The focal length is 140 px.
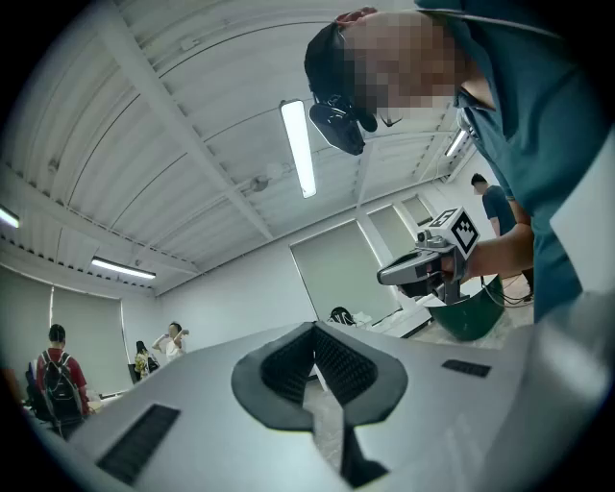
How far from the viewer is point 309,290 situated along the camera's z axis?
2.749m

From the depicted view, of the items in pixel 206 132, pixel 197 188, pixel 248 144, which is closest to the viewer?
pixel 206 132

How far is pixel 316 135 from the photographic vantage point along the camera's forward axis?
4.727 feet

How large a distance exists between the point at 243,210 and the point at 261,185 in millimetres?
606

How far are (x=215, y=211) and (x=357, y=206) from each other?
8.663ft

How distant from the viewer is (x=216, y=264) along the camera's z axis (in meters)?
2.748

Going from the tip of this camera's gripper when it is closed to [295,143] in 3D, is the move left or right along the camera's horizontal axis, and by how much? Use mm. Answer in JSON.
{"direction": "left", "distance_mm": 146}

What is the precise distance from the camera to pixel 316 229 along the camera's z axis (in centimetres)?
300.2

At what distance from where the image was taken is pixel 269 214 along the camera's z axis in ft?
7.988

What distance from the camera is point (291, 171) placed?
1800 mm

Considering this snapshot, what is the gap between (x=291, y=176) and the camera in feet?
6.149

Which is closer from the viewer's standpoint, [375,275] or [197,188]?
[197,188]

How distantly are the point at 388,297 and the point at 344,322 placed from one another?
1.247m

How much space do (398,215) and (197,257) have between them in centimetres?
452.5

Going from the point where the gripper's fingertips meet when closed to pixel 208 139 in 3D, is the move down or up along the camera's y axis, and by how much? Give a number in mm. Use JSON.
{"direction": "up", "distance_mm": 1093}

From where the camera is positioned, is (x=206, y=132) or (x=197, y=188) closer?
(x=206, y=132)

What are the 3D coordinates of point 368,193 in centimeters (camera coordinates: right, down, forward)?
(123.2, -119.1, 285.5)

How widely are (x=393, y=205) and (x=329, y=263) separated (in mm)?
2073

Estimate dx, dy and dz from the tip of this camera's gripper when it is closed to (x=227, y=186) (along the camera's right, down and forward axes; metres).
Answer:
(-0.914, -0.736, 1.270)

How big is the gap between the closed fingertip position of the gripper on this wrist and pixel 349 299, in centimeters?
279.2

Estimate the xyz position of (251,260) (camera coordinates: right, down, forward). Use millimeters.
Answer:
(-1231, 239, 2879)

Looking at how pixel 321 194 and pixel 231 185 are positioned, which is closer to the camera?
pixel 231 185

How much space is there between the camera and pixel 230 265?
114.21 inches

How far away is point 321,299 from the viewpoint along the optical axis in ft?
8.807

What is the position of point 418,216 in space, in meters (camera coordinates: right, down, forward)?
(2.651, -0.808, 3.046)

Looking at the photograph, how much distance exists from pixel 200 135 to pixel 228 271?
2569 mm

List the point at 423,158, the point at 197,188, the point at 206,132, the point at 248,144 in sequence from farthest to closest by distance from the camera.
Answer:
the point at 423,158 → the point at 197,188 → the point at 248,144 → the point at 206,132
